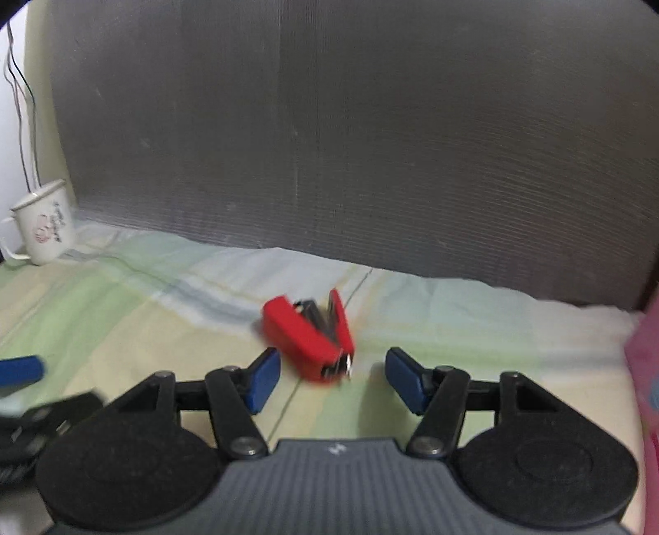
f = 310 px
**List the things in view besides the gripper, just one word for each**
Stapler, mug, cloth, board, wires

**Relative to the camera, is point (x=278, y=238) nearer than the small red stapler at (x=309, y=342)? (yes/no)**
No.

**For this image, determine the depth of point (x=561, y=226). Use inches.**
About 7.8 in from the camera.

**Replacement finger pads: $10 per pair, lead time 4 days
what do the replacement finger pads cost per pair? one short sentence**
The replacement finger pads cost $10 per pair.

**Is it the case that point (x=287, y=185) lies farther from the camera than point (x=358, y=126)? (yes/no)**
Yes.

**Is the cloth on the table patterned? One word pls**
Yes

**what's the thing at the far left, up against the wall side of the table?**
A white mug

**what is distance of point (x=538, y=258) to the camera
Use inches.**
It's roughly 8.7 in from the lens.

